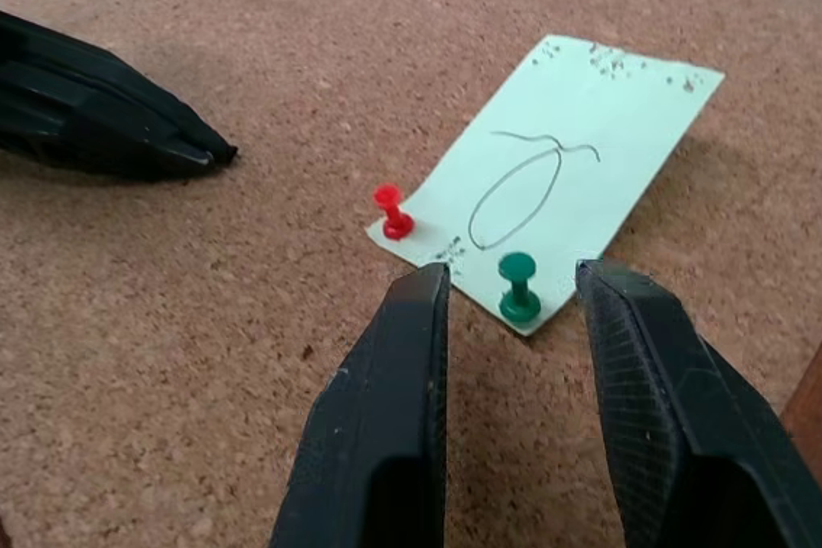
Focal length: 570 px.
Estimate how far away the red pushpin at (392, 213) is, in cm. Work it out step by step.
Real span ≈ 1.4 cm
Opposite edges: (380, 185), (403, 238)
Apparent span = √((403 − 380)² + (238 − 185)²) = 58 px
Distance = focal length × real span ÷ apparent span = 570 × 1.4 ÷ 58 = 13.8 cm
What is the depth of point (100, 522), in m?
0.10
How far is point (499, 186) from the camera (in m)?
0.14
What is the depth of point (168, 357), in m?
0.12
